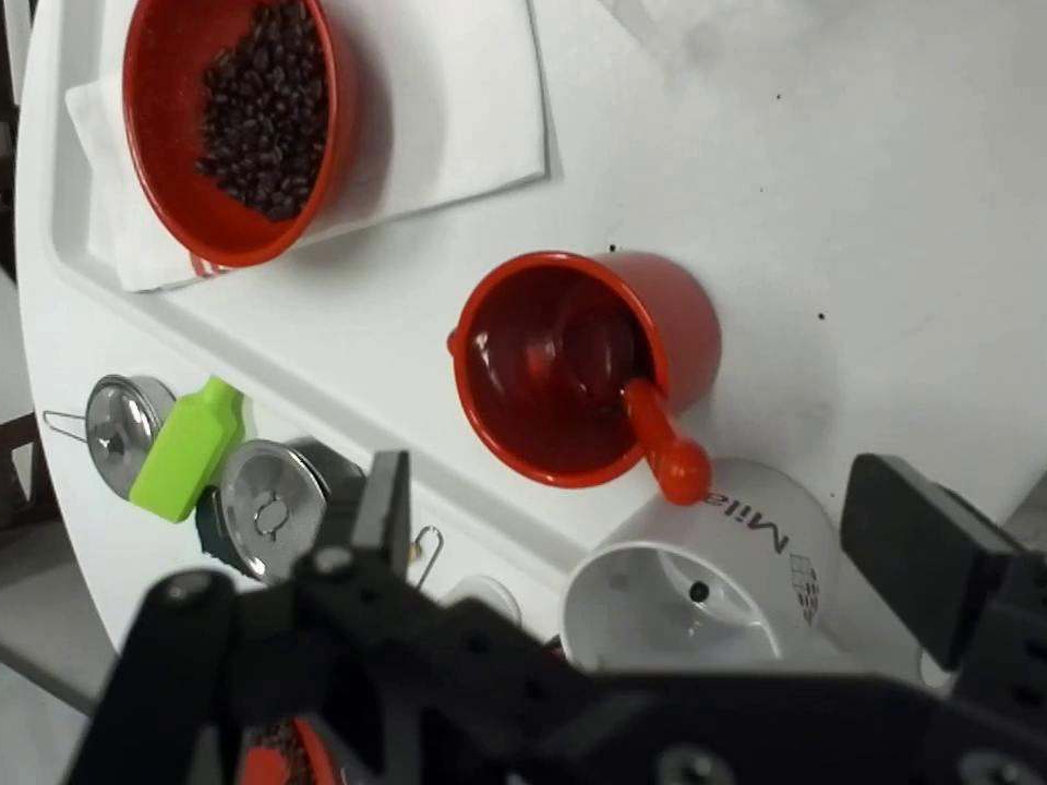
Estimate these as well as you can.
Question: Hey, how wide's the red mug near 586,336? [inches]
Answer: Best guess: 4.2 inches.

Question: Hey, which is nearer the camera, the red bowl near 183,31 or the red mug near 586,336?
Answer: The nearer one is the red mug.

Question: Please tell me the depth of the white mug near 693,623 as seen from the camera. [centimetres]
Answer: Close to 35.2 centimetres.

